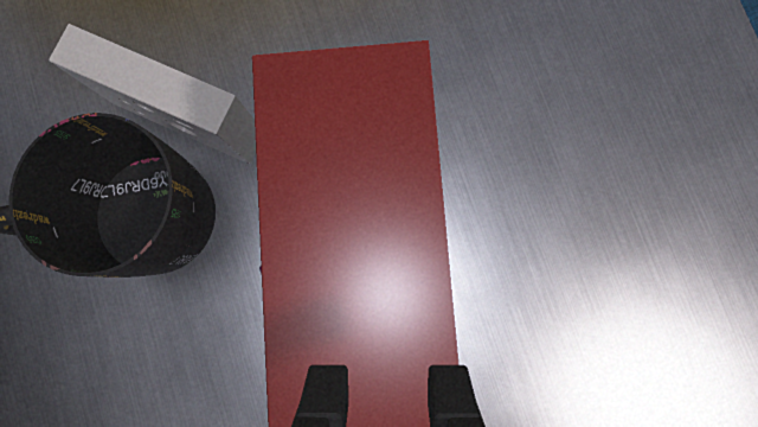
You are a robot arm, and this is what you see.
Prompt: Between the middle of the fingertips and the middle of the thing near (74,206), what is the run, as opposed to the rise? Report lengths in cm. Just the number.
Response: 16.1

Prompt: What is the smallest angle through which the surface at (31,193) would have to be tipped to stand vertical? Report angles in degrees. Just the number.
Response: 1

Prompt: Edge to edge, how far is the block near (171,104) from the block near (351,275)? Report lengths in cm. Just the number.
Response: 3.7

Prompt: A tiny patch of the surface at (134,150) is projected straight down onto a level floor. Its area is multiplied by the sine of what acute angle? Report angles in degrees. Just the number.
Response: 4

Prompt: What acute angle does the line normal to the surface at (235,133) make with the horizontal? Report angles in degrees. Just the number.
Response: 0

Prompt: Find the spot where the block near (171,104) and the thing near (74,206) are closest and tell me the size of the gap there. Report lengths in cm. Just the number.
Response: 1.2

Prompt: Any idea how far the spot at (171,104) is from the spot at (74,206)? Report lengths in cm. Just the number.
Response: 9.3

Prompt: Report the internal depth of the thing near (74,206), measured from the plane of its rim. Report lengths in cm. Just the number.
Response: 7.2

